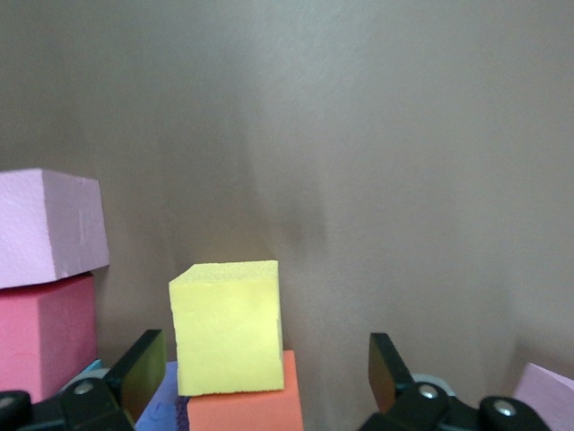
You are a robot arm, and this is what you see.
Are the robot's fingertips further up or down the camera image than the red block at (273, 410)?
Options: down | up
up
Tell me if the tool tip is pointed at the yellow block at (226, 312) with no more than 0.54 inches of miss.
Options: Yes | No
No
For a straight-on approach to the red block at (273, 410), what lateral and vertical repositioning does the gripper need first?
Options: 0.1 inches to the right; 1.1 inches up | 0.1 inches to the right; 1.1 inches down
0.1 inches to the right; 1.1 inches down
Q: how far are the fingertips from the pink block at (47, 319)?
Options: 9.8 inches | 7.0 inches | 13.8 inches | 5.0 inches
5.0 inches
